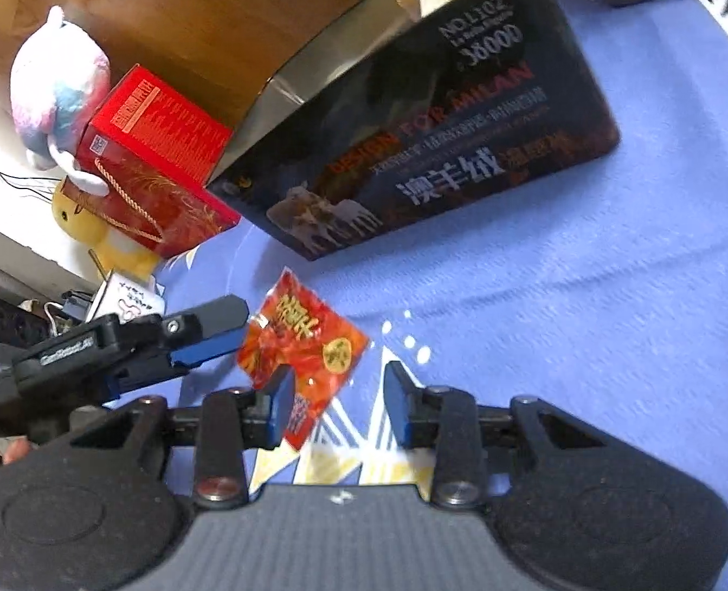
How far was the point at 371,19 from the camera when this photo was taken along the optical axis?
21.9cm

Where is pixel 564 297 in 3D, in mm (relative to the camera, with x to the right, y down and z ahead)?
(71, 1, 131)

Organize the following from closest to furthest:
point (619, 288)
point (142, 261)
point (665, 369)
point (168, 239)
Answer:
point (665, 369) → point (619, 288) → point (168, 239) → point (142, 261)

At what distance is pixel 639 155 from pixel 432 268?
10.7cm

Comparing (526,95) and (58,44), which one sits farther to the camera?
(58,44)

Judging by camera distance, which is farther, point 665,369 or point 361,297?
point 361,297

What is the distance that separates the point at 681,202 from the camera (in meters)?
0.106

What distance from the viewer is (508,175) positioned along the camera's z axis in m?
0.164

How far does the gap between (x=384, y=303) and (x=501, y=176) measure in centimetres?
8.2

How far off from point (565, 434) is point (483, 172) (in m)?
0.122

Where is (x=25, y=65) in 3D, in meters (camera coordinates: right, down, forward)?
(-0.351, -0.238, 0.255)

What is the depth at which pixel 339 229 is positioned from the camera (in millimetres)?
225

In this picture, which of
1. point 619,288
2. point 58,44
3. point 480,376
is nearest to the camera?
point 619,288

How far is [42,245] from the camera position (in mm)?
628

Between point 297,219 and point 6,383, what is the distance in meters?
0.196

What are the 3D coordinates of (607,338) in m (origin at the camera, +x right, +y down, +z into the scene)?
(0.079, 0.015, 0.113)

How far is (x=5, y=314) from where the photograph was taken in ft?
0.590

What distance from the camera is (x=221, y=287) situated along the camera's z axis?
34.6 cm

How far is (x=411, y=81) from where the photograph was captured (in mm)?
133

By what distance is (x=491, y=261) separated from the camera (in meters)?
0.161

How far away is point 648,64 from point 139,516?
0.234 meters

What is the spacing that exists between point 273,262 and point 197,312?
99 millimetres
